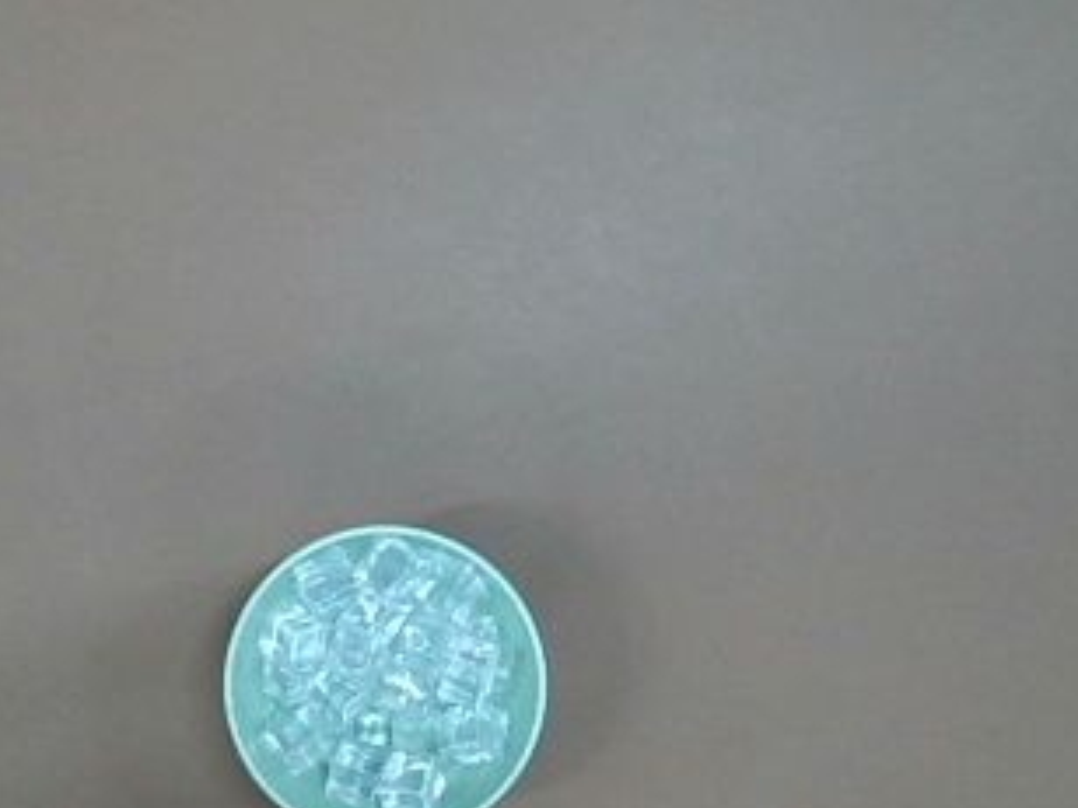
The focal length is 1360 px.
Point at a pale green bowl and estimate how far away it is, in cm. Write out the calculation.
Location: (383, 683)
Opposite edges: (222, 685), (547, 685)
Apparent span = 547 − 222 = 325 px
Actual span ≈ 13.7 cm
Depth = focal length × actual span ÷ apparent span = 1360 × 13.7 ÷ 325 = 57.3 cm
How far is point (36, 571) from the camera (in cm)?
61.2
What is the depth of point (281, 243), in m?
0.607
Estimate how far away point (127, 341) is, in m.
0.608
